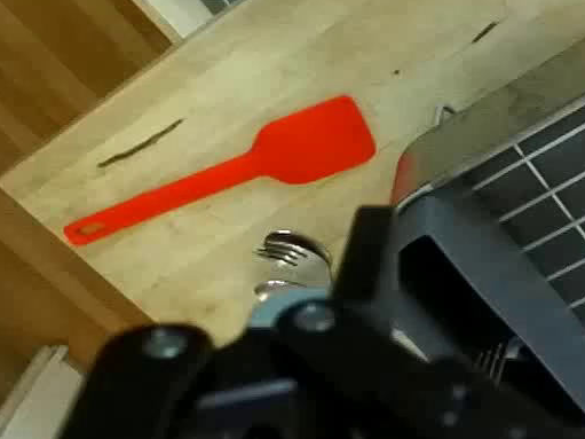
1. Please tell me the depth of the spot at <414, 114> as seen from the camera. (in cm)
Around 57.6cm.
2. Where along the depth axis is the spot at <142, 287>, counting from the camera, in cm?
Around 72.9cm.
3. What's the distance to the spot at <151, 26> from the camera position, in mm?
Around 1610mm.
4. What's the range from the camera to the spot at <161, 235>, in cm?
Around 69.0cm.
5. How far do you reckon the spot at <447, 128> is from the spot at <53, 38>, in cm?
Around 132.7cm.
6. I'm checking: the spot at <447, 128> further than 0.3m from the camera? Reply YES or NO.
YES.
